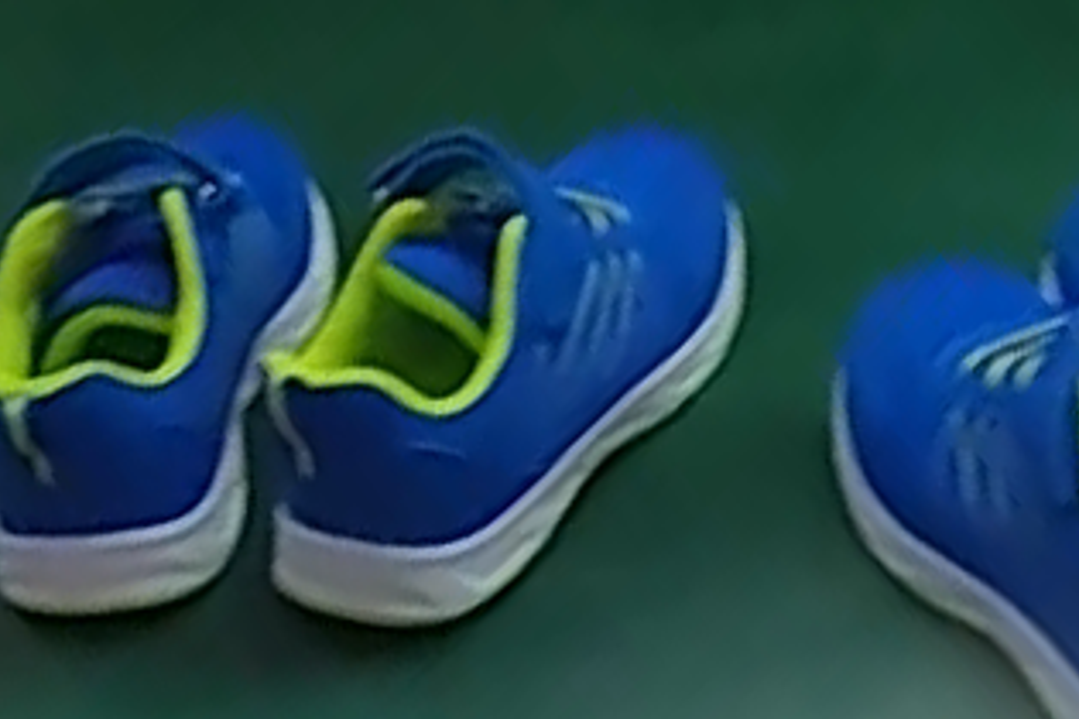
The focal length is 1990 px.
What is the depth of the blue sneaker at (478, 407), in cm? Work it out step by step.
Opposite edges: (697, 145), (273, 583)
True span across the line of sight ≈ 19.2 cm
Span in the image = sqrt((697 - 273)^2 + (583 - 145)^2) = 610 px
Depth = focal length * true span / span in the image = 1990 * 19.2 / 610 = 62.6 cm
